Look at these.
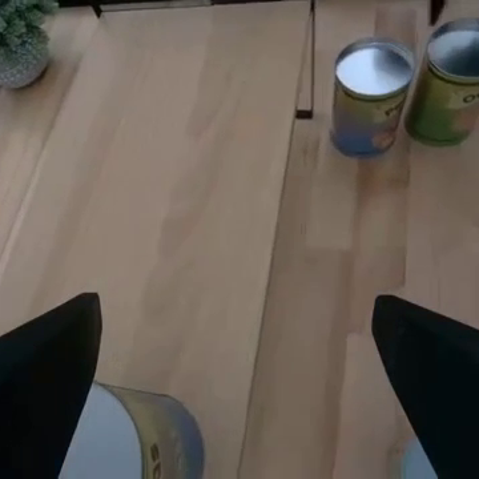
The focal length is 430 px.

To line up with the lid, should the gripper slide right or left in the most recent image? right
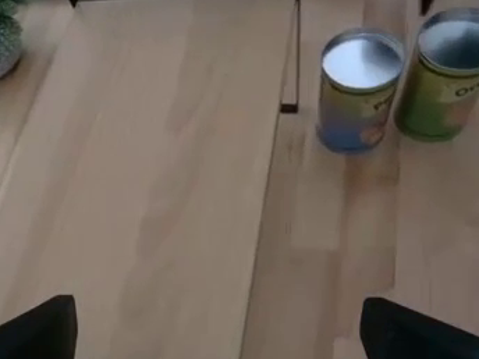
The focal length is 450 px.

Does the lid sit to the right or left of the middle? right
